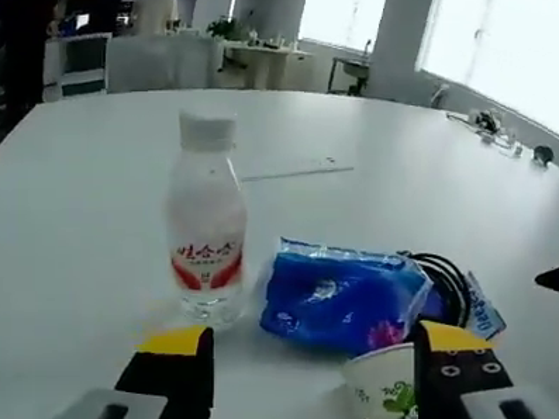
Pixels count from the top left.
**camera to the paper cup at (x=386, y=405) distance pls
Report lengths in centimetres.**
14.5 centimetres

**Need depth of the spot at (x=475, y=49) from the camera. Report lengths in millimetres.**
1862 millimetres

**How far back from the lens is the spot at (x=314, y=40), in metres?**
3.818 metres

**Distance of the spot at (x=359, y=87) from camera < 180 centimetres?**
No

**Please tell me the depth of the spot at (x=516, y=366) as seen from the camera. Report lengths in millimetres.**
207 millimetres

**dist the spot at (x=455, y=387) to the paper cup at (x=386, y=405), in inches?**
4.3 inches

